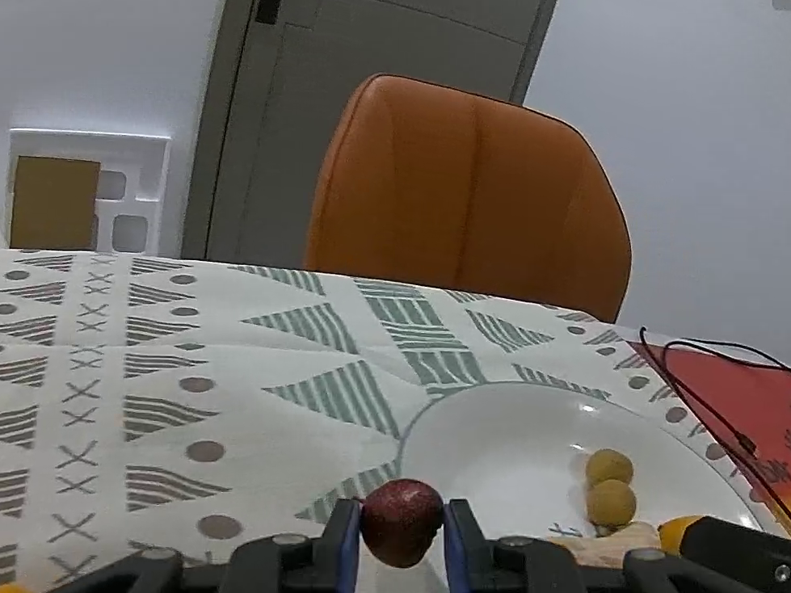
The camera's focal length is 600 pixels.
Could you tell me whether the dark red apple would fit into a gap 0.03 metres wide?
A. Yes
B. No
Answer:
A. Yes
Find the distance between the dark red apple and the camera.
A. 1.00 metres
B. 0.52 metres
C. 0.27 metres
D. 0.14 metres
Answer:
D. 0.14 metres
